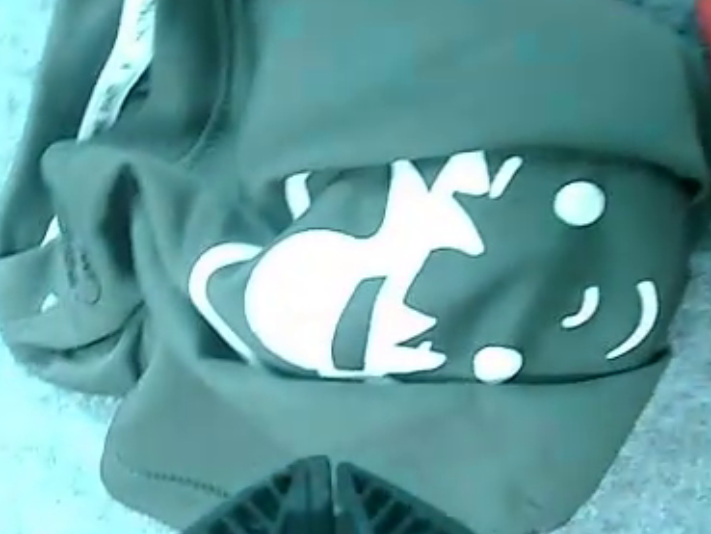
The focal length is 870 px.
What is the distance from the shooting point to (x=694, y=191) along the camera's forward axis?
0.627ft

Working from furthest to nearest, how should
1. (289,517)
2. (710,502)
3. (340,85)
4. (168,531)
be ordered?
(168,531), (710,502), (340,85), (289,517)

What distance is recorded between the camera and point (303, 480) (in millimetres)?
122

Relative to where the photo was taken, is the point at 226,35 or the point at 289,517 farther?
the point at 226,35

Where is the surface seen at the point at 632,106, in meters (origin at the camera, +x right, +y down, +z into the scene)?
(0.059, -0.034, 0.185)

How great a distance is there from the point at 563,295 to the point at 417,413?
4.4 cm

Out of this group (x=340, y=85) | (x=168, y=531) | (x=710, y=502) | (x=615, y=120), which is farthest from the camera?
(x=168, y=531)

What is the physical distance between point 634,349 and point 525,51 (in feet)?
0.237

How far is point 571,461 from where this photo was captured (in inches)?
8.22

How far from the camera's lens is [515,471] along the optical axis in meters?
0.208

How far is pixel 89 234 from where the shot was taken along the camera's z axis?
223 mm

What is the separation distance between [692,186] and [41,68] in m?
0.163

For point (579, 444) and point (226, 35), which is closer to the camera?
point (579, 444)

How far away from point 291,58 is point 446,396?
89 mm

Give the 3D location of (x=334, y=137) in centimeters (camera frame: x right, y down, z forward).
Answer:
(-0.5, -3.0, 20.5)

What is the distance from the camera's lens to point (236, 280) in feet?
0.658

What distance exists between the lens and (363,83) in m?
0.204

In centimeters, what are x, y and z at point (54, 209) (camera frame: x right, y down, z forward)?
(-8.1, -1.5, 23.9)

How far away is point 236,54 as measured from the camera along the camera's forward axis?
236mm

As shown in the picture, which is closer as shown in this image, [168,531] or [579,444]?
[579,444]

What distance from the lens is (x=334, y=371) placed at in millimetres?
204

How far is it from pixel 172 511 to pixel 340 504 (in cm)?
14.7

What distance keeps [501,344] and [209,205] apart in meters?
0.078
